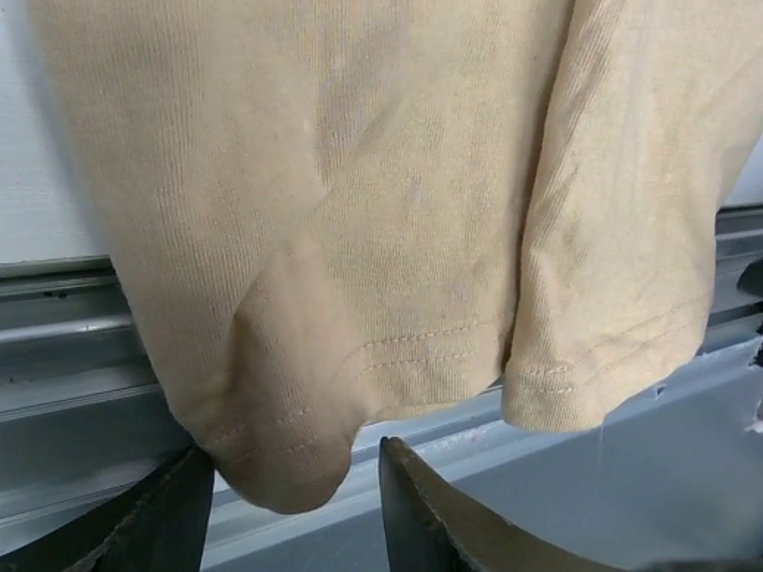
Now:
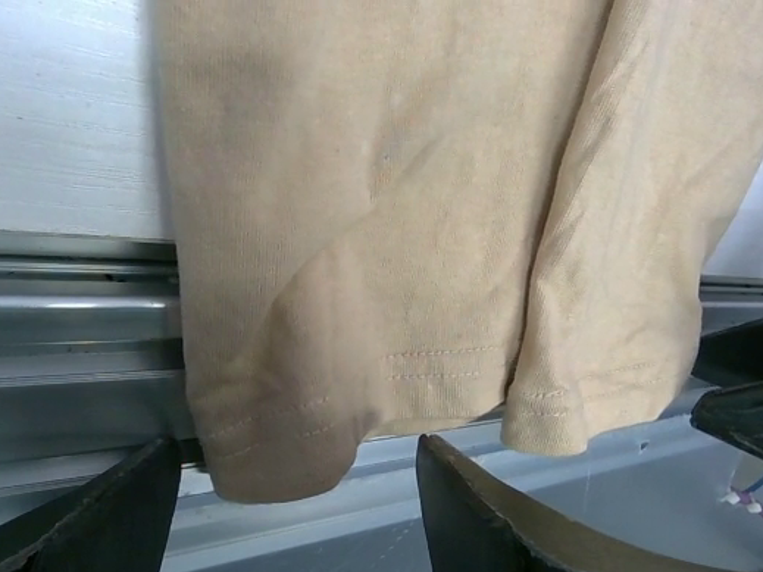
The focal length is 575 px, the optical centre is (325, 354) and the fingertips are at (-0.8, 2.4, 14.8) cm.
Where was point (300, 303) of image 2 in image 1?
[264, 309]
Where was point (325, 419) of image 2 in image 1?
[308, 431]
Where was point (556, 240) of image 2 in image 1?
[548, 203]
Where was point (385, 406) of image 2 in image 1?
[370, 398]
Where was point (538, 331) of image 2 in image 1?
[534, 304]
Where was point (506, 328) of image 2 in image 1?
[496, 301]
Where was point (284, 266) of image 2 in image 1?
[233, 276]
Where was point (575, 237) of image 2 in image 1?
[570, 197]
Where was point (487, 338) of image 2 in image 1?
[475, 315]
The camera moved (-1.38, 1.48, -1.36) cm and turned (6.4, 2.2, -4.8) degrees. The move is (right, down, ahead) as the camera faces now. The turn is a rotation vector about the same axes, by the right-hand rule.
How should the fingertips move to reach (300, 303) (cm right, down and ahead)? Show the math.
In image 1: (264, 309)
Lens distortion: small
Corrected for the turn = (264, 309) rotated by (-6.4, -2.2, 4.8) degrees = (243, 367)
Parallax in y = 367 − 303 = 64 px
Pixels from centre = 367 − 354 = 13 px
Depth = (focal length × move down − pixels from centre × move ahead) ÷ parallax = (575 × 1.48 − 13 × (-1.36)) ÷ 64 = (851 − (-17.68)) ÷ 64 = 868.68 ÷ 64 = 13.6 cm
Right of the camera = (x − centre x) × depth ÷ focal length = (300 − 325) × 13.6 ÷ 575 = -0.6 cm
Down from the camera = (y − centre y) × depth ÷ focal length = (303 − 354) × 13.6 ÷ 575 = -1.2 cm
From the fingertips = (right, down, depth) − fingertips = (-0.6, -1.2, 13.6) − (-0.8, 2.4, 14.8) = (0.2, -3.6, -1.2) cm
Between the fingers? no
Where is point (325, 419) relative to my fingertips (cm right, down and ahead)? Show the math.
In image 1: (308, 431)
Lens distortion: small
Corrected for the turn = (308, 431) rotated by (-6.4, -2.2, 4.8) degrees = (276, 495)
Parallax in y = 495 − 419 = 76 px
Pixels from centre = 495 − 354 = 141 px
Depth = (focal length × move down − pixels from centre × move ahead) ÷ parallax = (575 × 1.48 − 141 × (-1.36)) ÷ 76 = (851 − (-191.76)) ÷ 76 = 1042.76 ÷ 76 = 13.7 cm
Right of the camera = (x − centre x) × depth ÷ focal length = (325 − 325) × 13.7 ÷ 575 = 0.0 cm
Down from the camera = (y − centre y) × depth ÷ focal length = (419 − 354) × 13.7 ÷ 575 = 1.5 cm
From the fingertips = (right, down, depth) − fingertips = (0.0, 1.5, 13.7) − (-0.8, 2.4, 14.8) = (0.8, -0.9, -1.1) cm
Between the fingers? maybe
